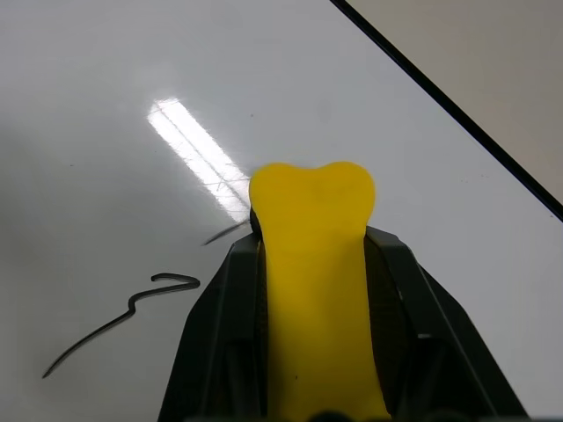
### Report the depth value at pixel (519, 170).
12.1 cm from the camera.

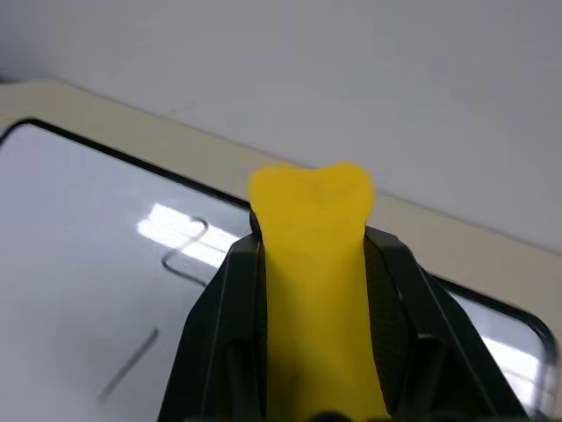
### Report the depth value at the eraser seen at (316, 265).
8.8 cm from the camera.

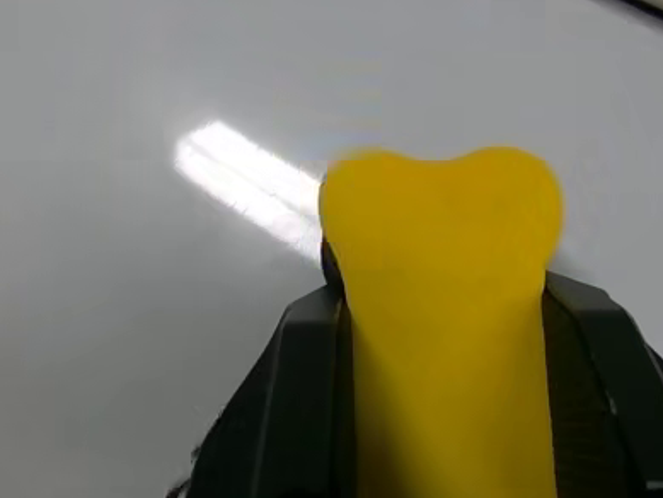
### Report the depth value at the eraser seen at (452, 347).
9.0 cm from the camera.

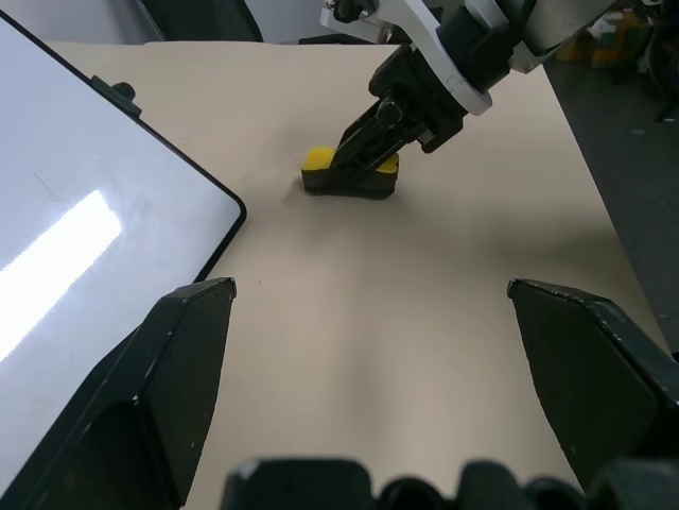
### Report the depth value at the eraser seen at (318, 162).
31.9 cm from the camera.

